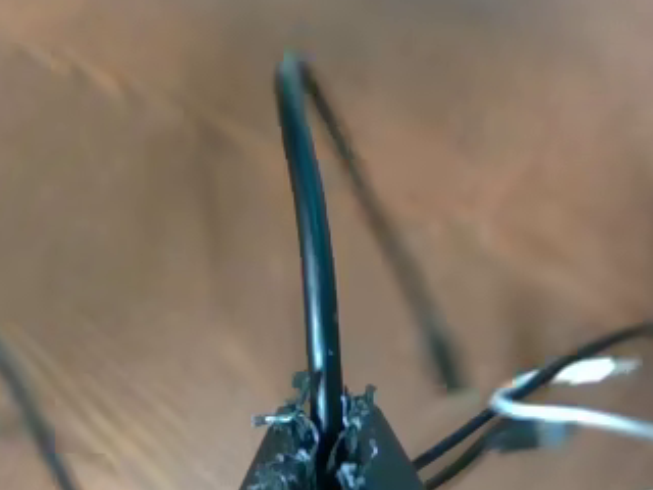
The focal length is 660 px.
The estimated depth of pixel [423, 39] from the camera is 408 millimetres.
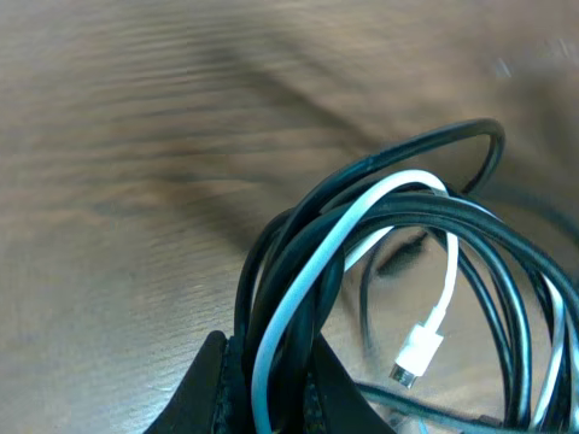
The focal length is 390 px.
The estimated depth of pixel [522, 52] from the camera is 316 millimetres.
